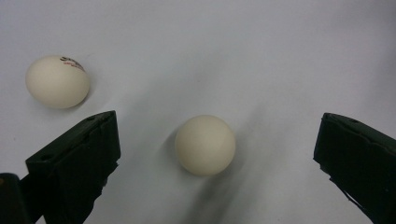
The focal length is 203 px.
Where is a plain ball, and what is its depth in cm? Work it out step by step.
Pixel: (204, 144)
Edge pixels: (174, 145), (235, 145)
Size in pixels = 235 - 174 = 61 px
Real size ~ 3.8 cm
Distance = focal length * real size / size in pixels = 203 * 3.8 / 61 = 12.6 cm
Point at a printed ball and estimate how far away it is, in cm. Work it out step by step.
Pixel: (57, 81)
Edge pixels: (57, 55), (57, 109)
Size in pixels = 109 - 55 = 54 px
Real size ~ 3.8 cm
Distance = focal length * real size / size in pixels = 203 * 3.8 / 54 = 14.3 cm
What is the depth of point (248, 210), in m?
0.139
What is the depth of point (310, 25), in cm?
20.0
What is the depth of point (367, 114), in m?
0.166
